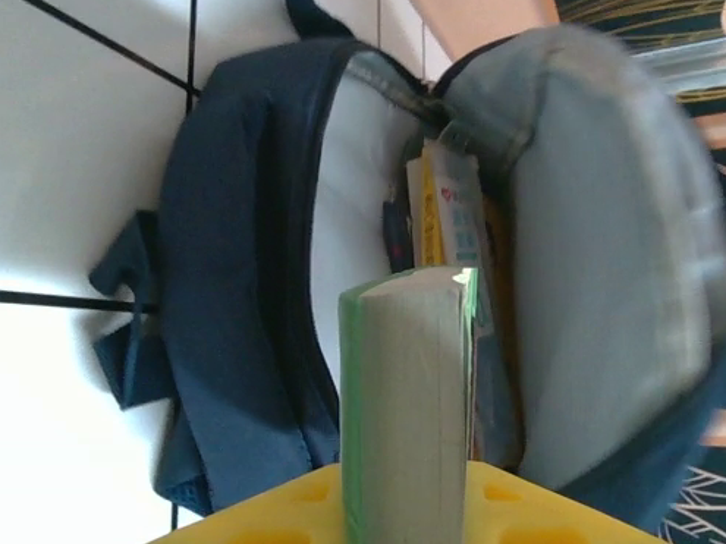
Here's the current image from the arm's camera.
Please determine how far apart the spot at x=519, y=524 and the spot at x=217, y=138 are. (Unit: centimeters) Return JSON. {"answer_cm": 18.8}
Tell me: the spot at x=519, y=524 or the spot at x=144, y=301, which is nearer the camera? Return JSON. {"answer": "spot at x=519, y=524"}
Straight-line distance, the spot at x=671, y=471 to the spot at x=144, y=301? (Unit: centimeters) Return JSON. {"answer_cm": 20.1}
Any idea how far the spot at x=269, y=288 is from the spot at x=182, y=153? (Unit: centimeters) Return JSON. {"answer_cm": 6.6}
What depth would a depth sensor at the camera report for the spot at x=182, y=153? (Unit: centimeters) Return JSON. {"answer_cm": 22.6}
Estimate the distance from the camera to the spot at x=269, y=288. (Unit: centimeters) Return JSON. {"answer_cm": 20.7}
